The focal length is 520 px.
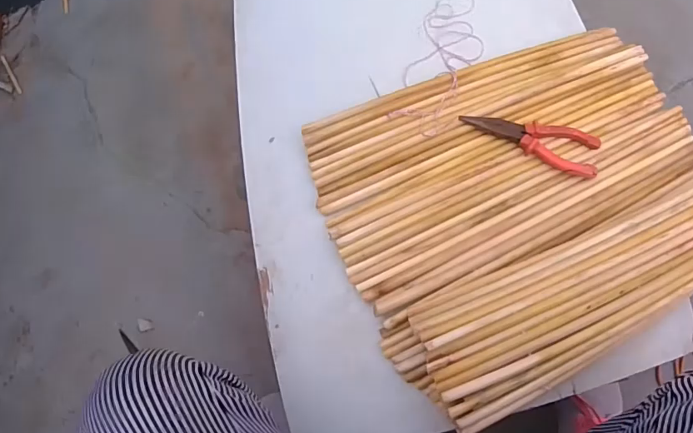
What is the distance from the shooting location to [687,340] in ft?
1.446

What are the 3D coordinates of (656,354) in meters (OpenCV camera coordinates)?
(0.313, 0.144, 0.443)

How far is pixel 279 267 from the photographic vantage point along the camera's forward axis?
52.7 centimetres

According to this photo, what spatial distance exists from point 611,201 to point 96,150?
79.0 centimetres

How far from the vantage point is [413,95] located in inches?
21.69

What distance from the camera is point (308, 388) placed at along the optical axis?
482 mm

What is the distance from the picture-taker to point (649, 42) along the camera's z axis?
2.503 ft

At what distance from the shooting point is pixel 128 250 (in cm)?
75.9

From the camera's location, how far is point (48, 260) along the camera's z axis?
0.778 m

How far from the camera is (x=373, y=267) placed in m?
0.504

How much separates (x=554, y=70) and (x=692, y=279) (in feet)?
0.923

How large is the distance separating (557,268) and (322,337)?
0.236 metres

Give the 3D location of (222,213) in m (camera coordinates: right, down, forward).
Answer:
(-0.186, -0.005, 0.756)

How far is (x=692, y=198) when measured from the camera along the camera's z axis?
438mm

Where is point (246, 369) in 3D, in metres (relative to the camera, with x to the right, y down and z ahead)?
(-0.143, 0.208, 0.683)

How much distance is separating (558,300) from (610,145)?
7.89 inches

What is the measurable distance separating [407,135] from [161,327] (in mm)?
461

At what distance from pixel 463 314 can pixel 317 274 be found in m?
0.154
